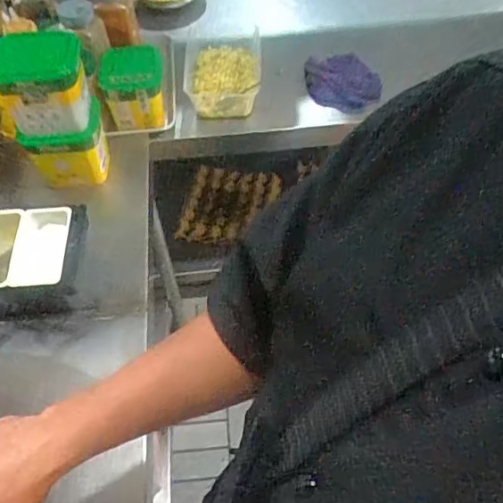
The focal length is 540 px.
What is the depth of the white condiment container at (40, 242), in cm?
82.8
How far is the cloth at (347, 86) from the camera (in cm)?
118.6
